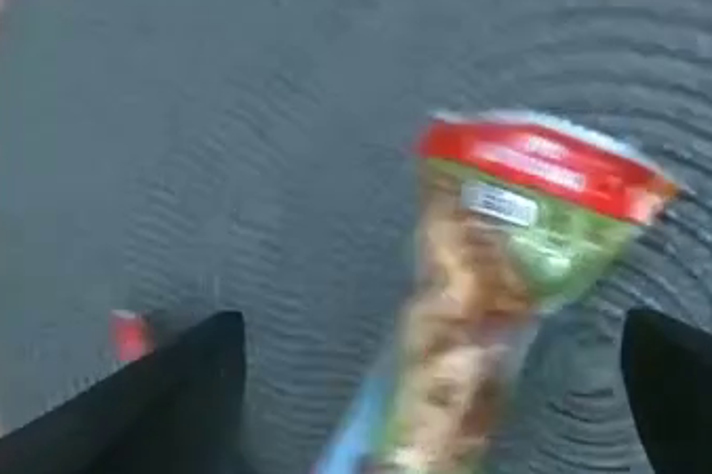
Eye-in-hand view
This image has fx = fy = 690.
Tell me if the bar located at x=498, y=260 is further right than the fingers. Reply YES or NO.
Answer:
YES
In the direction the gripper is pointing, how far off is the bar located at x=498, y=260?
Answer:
About 5 millimetres, forward only.
